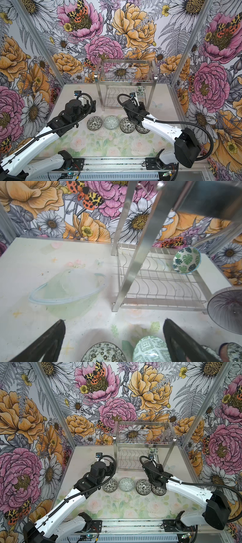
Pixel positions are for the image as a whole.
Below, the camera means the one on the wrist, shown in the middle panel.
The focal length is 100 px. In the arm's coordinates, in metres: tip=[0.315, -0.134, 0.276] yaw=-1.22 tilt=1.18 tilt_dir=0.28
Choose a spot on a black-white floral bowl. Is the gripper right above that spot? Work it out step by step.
Black-white floral bowl: pixel (104, 352)
Going straight down, the gripper lands at: (99, 349)
Error right in the picture ≈ 0.014 m
Error up in the picture ≈ -0.006 m
Picture right, in the arm's axes = (cos(yaw), sin(yaw)) = (cos(-1.22), sin(-1.22)) = (0.344, -0.939)
Picture up, in the arm's axes = (-sin(yaw), cos(yaw)) = (0.939, 0.344)
Move = error right · picture right + error up · picture up = 0.014 · (0.344, -0.939) + (-0.006) · (0.939, 0.344) = (-0.001, -0.015) m
Goal = tip + move = (0.315, -0.134) + (-0.001, -0.015) = (0.314, -0.149) m
Length of the move = √((-0.001)² + (-0.015)²) = 0.015 m
Lined up (within 0.02 m)? 0.015 < 0.02, so yes
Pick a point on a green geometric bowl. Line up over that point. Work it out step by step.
Green geometric bowl: pixel (151, 348)
Going straight down, the gripper lands at: (99, 349)
Error right in the picture ≈ 0.153 m
Error up in the picture ≈ 0.003 m
Picture right, in the arm's axes = (cos(yaw), sin(yaw)) = (cos(-1.22), sin(-1.22)) = (0.344, -0.939)
Picture up, in the arm's axes = (-sin(yaw), cos(yaw)) = (0.939, 0.344)
Move = error right · picture right + error up · picture up = 0.153 · (0.344, -0.939) + 0.003 · (0.939, 0.344) = (0.055, -0.143) m
Goal = tip + move = (0.315, -0.134) + (0.055, -0.143) = (0.370, -0.277) m
Length of the move = √(0.055² + (-0.143)²) = 0.153 m
Already lined up (within 0.02 m)? 0.153 ≥ 0.02, so no
